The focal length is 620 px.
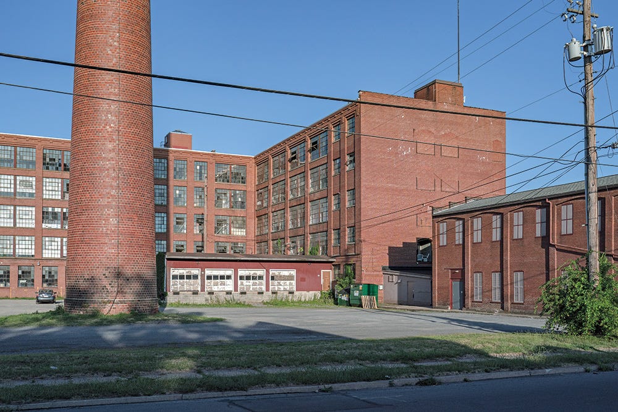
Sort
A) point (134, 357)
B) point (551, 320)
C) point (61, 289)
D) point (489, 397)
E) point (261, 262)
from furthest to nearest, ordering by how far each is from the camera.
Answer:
point (61, 289), point (261, 262), point (551, 320), point (134, 357), point (489, 397)

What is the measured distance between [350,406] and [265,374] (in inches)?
95.3

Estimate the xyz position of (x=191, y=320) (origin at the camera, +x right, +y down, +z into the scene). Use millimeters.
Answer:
(-5367, 5212, 28062)

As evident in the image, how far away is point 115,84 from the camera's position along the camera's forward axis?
90.2ft

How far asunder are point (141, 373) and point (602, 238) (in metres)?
29.9

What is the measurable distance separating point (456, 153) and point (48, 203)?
45638 millimetres

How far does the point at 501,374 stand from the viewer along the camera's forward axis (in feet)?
42.3

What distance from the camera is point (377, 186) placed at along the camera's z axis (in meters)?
54.2

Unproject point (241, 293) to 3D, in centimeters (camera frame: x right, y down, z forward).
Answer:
(-583, 757, 5306)

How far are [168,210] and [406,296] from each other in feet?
113

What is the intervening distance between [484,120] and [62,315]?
146ft

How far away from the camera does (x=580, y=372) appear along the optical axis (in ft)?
44.5

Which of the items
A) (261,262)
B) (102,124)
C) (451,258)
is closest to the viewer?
(102,124)

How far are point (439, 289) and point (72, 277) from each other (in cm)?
2854

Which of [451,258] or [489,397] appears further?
[451,258]

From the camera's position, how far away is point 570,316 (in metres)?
19.4

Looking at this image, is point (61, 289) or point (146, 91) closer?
point (146, 91)

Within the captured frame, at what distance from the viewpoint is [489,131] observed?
59375 millimetres

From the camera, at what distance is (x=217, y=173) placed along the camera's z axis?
7812cm

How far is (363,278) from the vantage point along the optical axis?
52.6m

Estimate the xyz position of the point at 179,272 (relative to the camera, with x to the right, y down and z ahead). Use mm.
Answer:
(-10675, 5503, 50750)

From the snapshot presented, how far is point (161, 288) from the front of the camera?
56.5m

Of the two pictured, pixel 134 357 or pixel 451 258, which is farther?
pixel 451 258
